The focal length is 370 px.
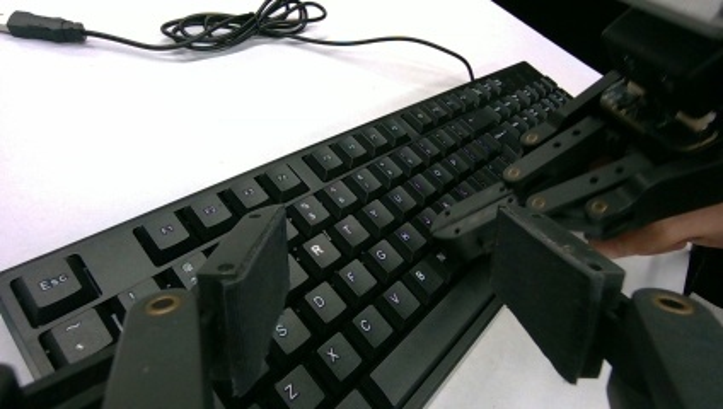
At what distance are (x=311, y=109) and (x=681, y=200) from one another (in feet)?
0.666

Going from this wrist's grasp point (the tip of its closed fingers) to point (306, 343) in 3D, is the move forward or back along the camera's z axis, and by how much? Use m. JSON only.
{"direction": "forward", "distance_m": 0.023}

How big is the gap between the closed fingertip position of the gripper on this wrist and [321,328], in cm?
5.6

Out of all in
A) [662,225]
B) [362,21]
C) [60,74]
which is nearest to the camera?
[662,225]

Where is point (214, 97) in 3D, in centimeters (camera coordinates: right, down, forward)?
(-9.2, -6.6, 22.9)

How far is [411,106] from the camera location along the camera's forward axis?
0.257 metres

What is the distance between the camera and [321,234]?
166mm

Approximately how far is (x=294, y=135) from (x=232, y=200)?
81 mm

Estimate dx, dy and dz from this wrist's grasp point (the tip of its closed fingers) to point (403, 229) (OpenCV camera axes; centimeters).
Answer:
(1.1, 0.5, 7.1)

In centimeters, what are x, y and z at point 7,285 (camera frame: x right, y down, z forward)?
(-11.4, 2.6, 11.9)

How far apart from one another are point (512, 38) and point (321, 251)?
0.427 m

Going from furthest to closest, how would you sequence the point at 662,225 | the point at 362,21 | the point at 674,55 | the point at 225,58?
the point at 362,21
the point at 225,58
the point at 662,225
the point at 674,55

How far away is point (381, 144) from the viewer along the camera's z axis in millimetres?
216

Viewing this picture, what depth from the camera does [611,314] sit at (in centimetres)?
6.4

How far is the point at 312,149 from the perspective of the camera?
200 mm

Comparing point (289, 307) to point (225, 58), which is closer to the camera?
point (289, 307)

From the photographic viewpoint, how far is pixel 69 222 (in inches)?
6.11

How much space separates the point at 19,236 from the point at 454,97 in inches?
10.30

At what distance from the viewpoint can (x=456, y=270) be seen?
180 millimetres

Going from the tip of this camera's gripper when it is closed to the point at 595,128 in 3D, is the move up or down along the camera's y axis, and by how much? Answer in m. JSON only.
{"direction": "up", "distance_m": 0.042}

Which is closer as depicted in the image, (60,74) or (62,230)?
(62,230)

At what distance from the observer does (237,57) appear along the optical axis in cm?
26.3

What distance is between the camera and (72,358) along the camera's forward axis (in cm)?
11.1

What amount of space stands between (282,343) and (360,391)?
34mm

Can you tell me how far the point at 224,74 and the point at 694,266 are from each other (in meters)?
0.378

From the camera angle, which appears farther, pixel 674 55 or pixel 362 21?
pixel 362 21

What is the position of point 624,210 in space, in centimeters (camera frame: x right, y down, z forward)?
(10.1, 0.2, 14.1)
